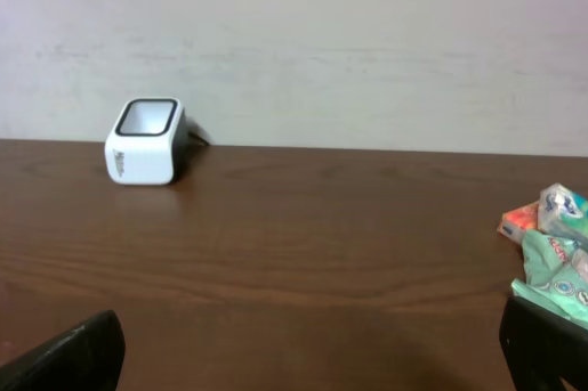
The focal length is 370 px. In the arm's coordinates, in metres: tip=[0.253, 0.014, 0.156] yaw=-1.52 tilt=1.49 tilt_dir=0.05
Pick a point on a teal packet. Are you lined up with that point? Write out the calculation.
Teal packet: pixel (562, 263)
Where the gripper would land, going straight down: below the image
Offset right in the image ≈ 0.220 m
Offset up in the image ≈ 0.185 m
Image right, in the arm's axes = (cos(yaw), sin(yaw)) = (cos(-1.52), sin(-1.52)) = (0.051, -0.999)
Image up, in the arm's axes = (-sin(yaw), cos(yaw)) = (0.999, 0.051)
Move = offset right × image right + offset up × image up = 0.220 × (0.051, -0.999) + 0.185 × (0.999, 0.051) = (0.196, -0.210) m
New position = tip + move = (0.253, 0.014) + (0.196, -0.210) = (0.449, -0.196) m
Distance to move = √(0.196² + (-0.210)²) = 0.287 m
Lined up (within 0.02 m)? 0.287 ≥ 0.02, so no
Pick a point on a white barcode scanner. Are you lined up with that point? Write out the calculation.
White barcode scanner: pixel (145, 143)
Where the gripper would land, going straight down: below the image
Offset right in the image ≈ -0.204 m
Offset up in the image ≈ 0.378 m
Image right, in the arm's axes = (cos(yaw), sin(yaw)) = (cos(-1.52), sin(-1.52)) = (0.051, -0.999)
Image up, in the arm's axes = (-sin(yaw), cos(yaw)) = (0.999, 0.051)
Move = offset right × image right + offset up × image up = -0.204 × (0.051, -0.999) + 0.378 × (0.999, 0.051) = (0.367, 0.223) m
New position = tip + move = (0.253, 0.014) + (0.367, 0.223) = (0.620, 0.237) m
Distance to move = √(0.367² + 0.223²) = 0.429 m
Lined up (within 0.02 m)? 0.429 ≥ 0.02, so no
